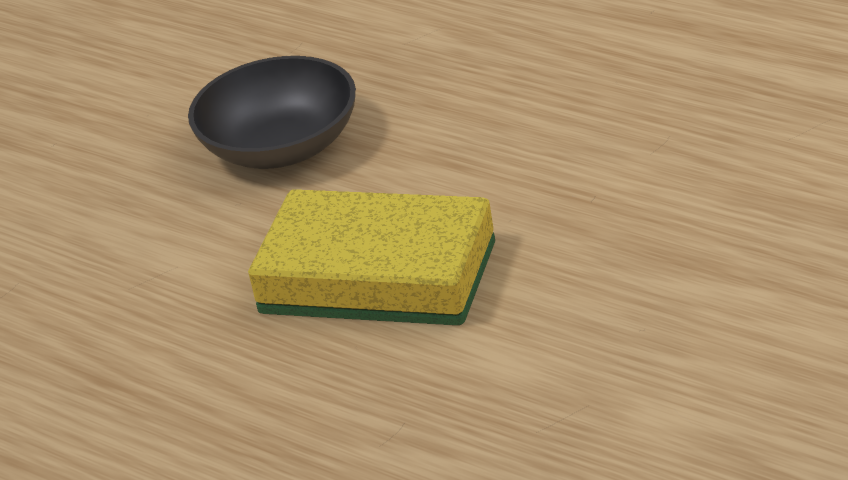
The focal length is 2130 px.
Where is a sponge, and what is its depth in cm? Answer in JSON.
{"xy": [374, 256], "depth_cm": 101.4}
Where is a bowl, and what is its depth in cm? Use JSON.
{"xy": [273, 111], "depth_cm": 116.9}
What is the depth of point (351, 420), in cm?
96.4
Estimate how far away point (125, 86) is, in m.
1.221
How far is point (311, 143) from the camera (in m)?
1.105
